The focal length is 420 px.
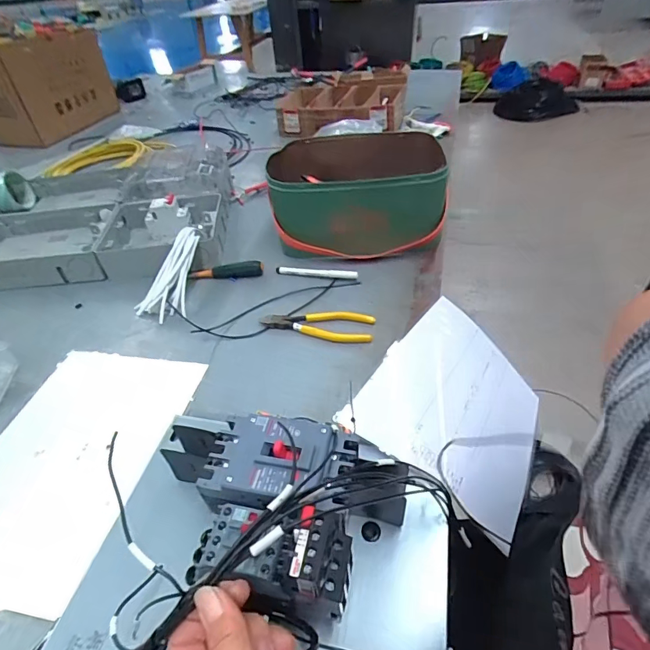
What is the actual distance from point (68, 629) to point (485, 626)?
339 mm

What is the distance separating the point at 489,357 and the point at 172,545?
46.4cm

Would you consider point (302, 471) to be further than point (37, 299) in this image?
No

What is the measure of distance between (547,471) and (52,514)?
1.040 meters

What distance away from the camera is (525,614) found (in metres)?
0.340

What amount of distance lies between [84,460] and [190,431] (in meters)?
0.160

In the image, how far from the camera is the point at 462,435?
0.459m

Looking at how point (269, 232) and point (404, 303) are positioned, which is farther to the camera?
point (269, 232)

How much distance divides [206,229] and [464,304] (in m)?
1.137

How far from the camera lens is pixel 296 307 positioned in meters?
0.638

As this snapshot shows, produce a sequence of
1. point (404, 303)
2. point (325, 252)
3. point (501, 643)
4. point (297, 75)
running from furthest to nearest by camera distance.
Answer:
point (297, 75) > point (325, 252) > point (404, 303) > point (501, 643)

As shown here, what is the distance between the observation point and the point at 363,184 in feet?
2.111

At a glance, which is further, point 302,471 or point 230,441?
point 230,441

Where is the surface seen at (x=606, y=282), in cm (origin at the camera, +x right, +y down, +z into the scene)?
(106.4, -15.9, 159.0)

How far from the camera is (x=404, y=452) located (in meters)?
0.429

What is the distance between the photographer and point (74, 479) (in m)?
0.454

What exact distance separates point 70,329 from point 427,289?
0.546 meters

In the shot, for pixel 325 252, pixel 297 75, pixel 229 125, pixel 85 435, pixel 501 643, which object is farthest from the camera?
pixel 297 75

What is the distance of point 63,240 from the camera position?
0.785m

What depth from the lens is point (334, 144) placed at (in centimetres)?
80.3

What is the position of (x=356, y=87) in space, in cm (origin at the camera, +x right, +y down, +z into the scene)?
(9.2, -68.9, 122.1)

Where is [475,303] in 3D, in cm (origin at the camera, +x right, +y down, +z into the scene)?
(58.1, -8.4, 162.8)

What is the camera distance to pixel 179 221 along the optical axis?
78.3 centimetres
